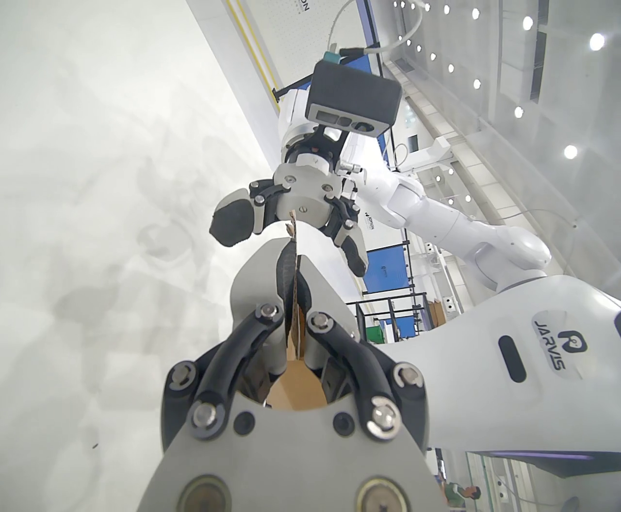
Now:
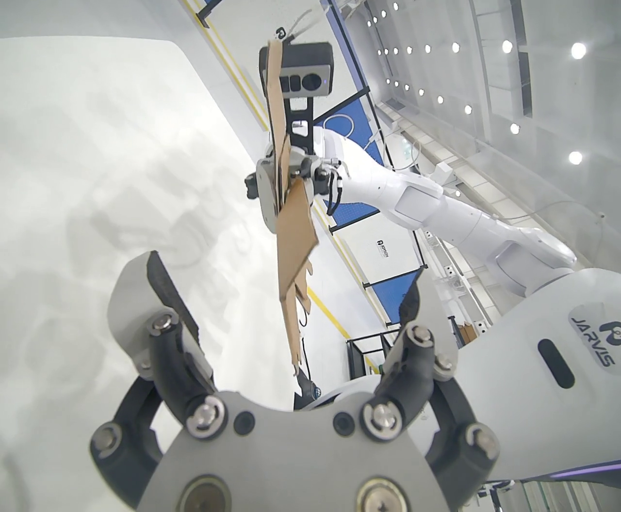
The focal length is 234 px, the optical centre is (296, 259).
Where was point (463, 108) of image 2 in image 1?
[472, 82]
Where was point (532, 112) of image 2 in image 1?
[539, 98]
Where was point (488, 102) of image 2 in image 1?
[498, 79]
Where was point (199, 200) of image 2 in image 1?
[186, 166]
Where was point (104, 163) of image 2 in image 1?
[81, 123]
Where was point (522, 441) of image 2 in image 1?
[470, 421]
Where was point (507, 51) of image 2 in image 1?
[526, 27]
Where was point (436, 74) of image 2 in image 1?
[451, 39]
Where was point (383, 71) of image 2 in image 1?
[396, 26]
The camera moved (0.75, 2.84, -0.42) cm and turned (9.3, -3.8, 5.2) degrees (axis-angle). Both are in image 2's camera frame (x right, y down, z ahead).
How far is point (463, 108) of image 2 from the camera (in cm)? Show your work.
Same point in image 1: (472, 82)
Lens distortion: too large to triangulate
Depth ~ 467.5 cm
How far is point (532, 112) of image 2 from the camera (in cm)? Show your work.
Same point in image 1: (539, 98)
Lens distortion: too large to triangulate
Depth ~ 342.7 cm
